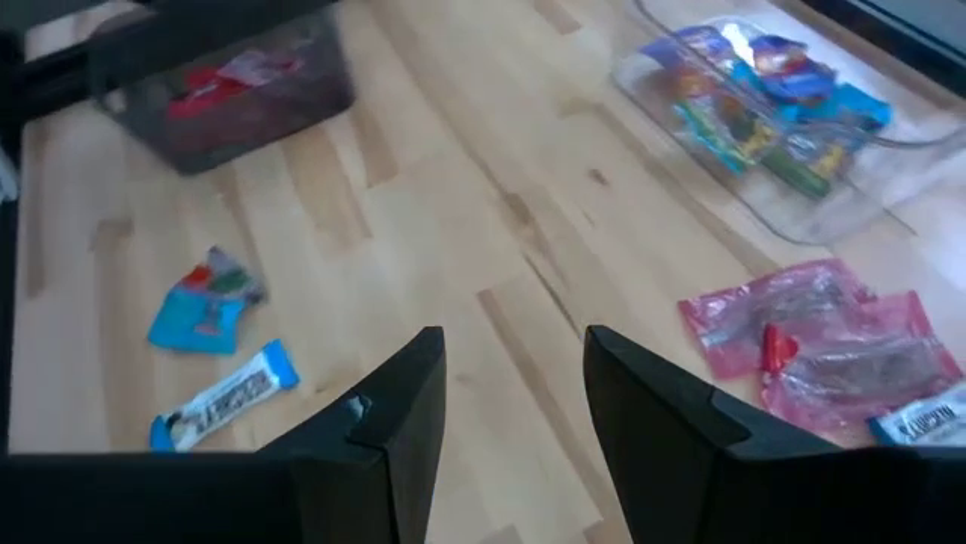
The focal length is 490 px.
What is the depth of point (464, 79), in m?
0.45
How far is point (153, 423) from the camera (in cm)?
30.6
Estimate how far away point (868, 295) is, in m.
0.30
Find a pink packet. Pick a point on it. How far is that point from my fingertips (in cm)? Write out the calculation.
Where the fingertips would meet: pixel (529, 353), depth ≈ 10.9 cm
Pink packet: pixel (817, 287), depth ≈ 30.7 cm
Ahead = object depth − fingertip depth = 30.7 − 10.9 = 19.8 cm
Right of the fingertips ≈ 20.2 cm
Down from the fingertips ≈ -0.7 cm
Total distance = √(ahead² + right² + down²) = √(19.8² + 20.2² + (-0.7)²) = 28.3 cm
